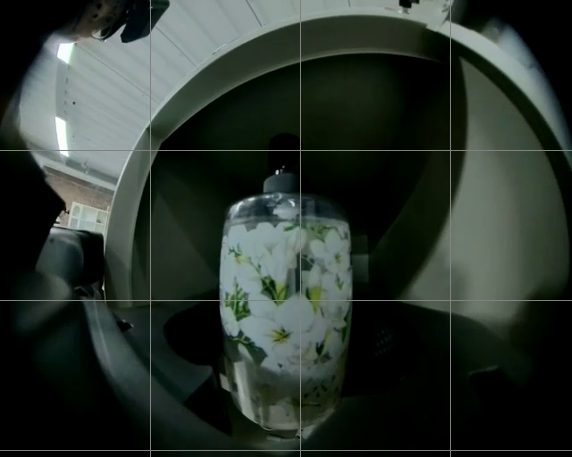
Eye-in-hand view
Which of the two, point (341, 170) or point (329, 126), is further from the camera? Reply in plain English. In terms of distance to the camera, between point (341, 170) and point (329, 126) the larger belongs to point (341, 170).
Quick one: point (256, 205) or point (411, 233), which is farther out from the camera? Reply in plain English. Between point (411, 233) and point (256, 205), the one lying at greater depth is point (411, 233).
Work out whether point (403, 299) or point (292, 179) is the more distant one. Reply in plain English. Checking point (403, 299) against point (292, 179), the farther from the camera turns out to be point (403, 299).
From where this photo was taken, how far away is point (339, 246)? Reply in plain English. The distance from the camera to point (339, 246) is 62 millimeters.
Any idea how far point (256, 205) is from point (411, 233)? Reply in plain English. The real-world distance between point (256, 205) and point (411, 233) is approximately 189 millimeters.
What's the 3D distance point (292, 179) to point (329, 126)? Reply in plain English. Straight-line distance, point (292, 179) to point (329, 126): 116 millimeters.
